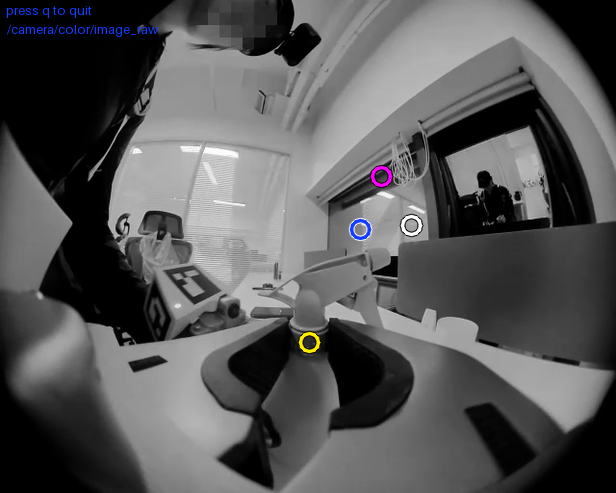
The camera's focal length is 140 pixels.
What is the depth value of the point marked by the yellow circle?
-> 0.1m.
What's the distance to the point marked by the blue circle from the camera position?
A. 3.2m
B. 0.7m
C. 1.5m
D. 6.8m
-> C.
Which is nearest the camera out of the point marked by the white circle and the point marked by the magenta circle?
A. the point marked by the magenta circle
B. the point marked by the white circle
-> B.
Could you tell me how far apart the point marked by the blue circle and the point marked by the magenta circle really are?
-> 0.6m.
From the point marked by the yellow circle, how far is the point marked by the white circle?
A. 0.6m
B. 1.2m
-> B.
